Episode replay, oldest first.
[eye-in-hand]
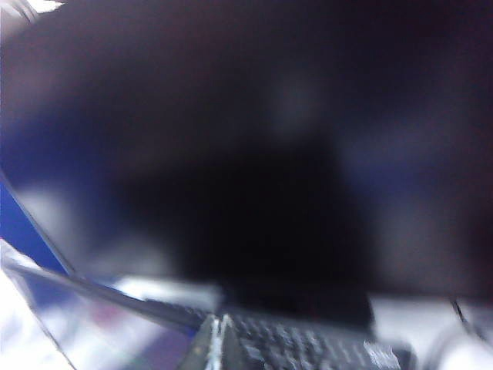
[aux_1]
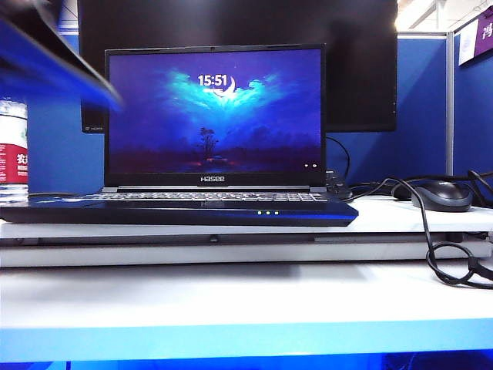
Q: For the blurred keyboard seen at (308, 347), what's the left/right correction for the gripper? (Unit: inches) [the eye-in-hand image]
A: 2.8in right
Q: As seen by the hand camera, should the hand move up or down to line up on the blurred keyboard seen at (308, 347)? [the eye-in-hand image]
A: down
